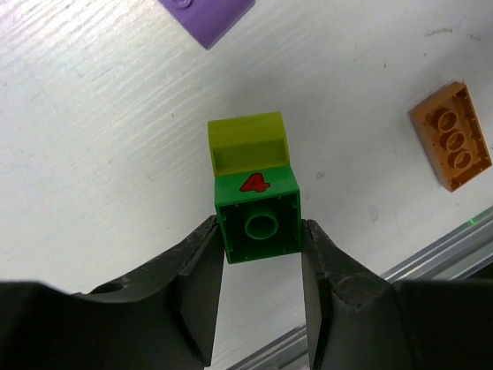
**Question:** If the camera fired its flash, would the orange lego at (446, 124) catch less of that light than the green lego at (256, 187)?
a) yes
b) no
**Answer:** a) yes

**Question:** Which side of centre, right or left, is the only one the orange lego at (446, 124) is absent from?
a) right
b) left
**Answer:** b) left

**Question:** With equal real widths, which would appear wider in the image: the yellow-green lego at (248, 143) or the orange lego at (446, 124)?
a) the yellow-green lego
b) the orange lego
**Answer:** a) the yellow-green lego

**Question:** If a scanner read this picture from top to bottom, which of the yellow-green lego at (248, 143) or the green brick at (260, 218) would get scanned last?
a) the yellow-green lego
b) the green brick
**Answer:** b) the green brick

**Question:** A tight bounding box around the green brick at (260, 218) must grow to also include the orange lego at (446, 124). Which side edge has to be pushed outward, the left or right one?
a) left
b) right
**Answer:** b) right

